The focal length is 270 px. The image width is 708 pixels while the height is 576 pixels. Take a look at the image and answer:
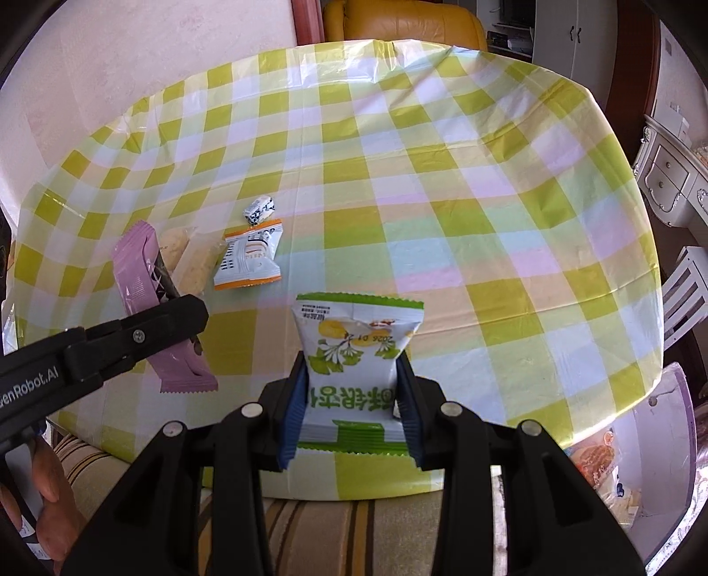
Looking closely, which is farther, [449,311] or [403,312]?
[449,311]

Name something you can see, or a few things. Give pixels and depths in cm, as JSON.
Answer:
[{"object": "tablecloth", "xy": [443, 177], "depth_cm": 29.1}]

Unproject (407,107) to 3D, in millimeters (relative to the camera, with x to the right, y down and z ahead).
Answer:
(88, -299, 364)

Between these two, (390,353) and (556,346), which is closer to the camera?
(390,353)

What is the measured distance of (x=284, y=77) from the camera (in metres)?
0.39

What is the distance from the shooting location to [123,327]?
0.07 metres

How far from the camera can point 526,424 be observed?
65mm

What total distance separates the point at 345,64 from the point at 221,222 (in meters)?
0.39

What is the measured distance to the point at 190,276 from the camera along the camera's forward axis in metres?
0.22

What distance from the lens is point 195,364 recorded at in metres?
0.11

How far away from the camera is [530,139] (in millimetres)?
249

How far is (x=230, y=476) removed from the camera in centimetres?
5.0

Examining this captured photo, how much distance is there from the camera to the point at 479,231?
242 millimetres

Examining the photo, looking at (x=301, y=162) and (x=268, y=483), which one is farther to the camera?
(x=301, y=162)

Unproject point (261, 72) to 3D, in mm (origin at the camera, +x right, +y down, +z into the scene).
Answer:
(-178, -425, 379)

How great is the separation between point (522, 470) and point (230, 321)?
0.21m

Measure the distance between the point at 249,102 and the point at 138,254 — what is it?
1.544 ft

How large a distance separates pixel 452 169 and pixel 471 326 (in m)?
0.21
